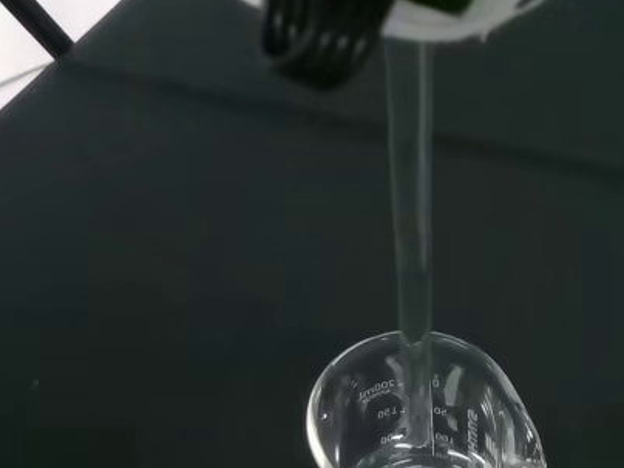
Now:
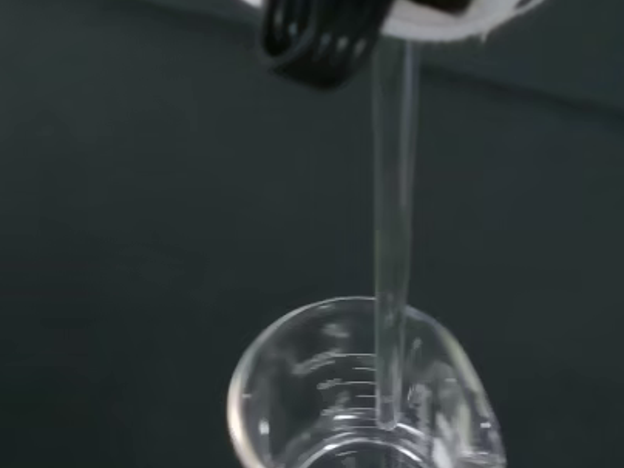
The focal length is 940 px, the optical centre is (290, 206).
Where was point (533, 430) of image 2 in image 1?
[571, 456]
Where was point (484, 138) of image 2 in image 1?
[512, 197]
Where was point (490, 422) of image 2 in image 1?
[533, 434]
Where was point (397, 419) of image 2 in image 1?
[449, 444]
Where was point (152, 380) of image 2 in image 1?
[223, 421]
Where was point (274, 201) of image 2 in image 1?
[324, 259]
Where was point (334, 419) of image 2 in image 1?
[392, 446]
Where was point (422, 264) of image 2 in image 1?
[462, 312]
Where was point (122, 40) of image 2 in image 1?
[179, 121]
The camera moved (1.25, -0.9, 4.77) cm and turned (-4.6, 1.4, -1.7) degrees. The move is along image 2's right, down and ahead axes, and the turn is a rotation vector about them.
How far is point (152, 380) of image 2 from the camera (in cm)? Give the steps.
Match in image 1: (223, 421)
Lens distortion: small
Without the rotation = (223, 421) rotated by (4.6, -1.4, 1.7) degrees = (196, 341)
Disparity in x = 196 − 152 = 44 px
Pixels from centre = 196 − 290 = -94 px
Depth = (focal length × move right − pixels from centre × move ahead) ÷ disparity = (940 × 1.25 − (-94) × 4.77) ÷ 44 = (1175 − (-448.38)) ÷ 44 = 1623.38 ÷ 44 = 36.9 cm
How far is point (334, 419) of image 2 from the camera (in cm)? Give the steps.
Match in image 1: (392, 446)
Lens distortion: small
Without the rotation = (392, 446) rotated by (4.6, -1.4, 1.7) degrees = (361, 369)
Disparity in y = 369 − 419 = -50 px
Pixels from centre = 369 − 206 = 163 px
Depth = (focal length × move down − pixels from centre × move ahead) ÷ disparity = (940 × (-0.9) − 163 × 4.77) ÷ (-50) = (-846 − 777.51) ÷ (-50) = -1623.51 ÷ (-50) = 32.5 cm
